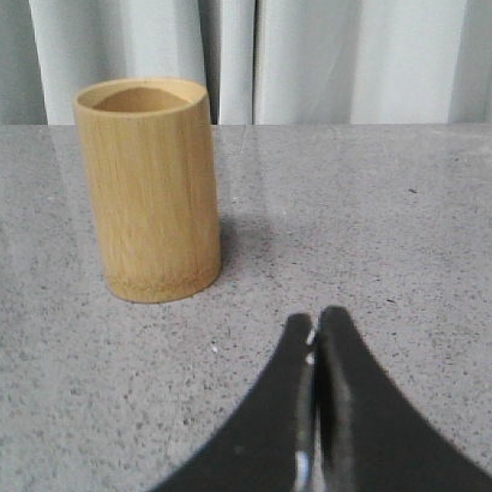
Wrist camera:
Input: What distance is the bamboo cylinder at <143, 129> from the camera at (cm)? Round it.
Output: 33 centimeters, roughly.
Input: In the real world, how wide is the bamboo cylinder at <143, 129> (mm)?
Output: Somewhere near 74 millimeters.
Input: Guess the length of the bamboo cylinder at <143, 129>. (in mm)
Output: Somewhere around 145 millimeters.
